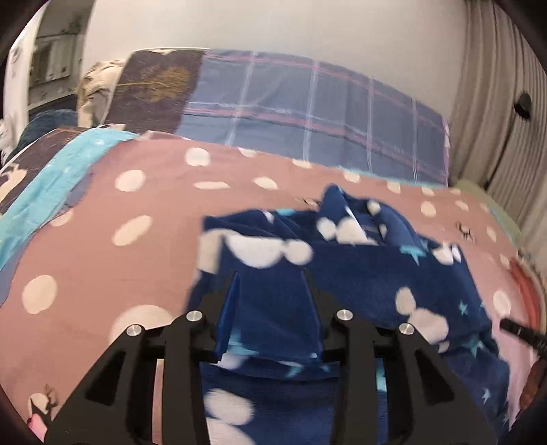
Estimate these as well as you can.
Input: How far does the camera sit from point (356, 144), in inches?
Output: 32.9 inches.
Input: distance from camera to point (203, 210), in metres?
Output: 0.320 metres.
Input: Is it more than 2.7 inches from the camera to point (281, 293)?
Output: Yes.
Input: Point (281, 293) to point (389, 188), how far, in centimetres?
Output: 73.5 centimetres.
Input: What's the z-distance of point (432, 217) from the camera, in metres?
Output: 0.572 metres.
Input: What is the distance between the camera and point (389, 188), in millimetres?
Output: 717 millimetres.
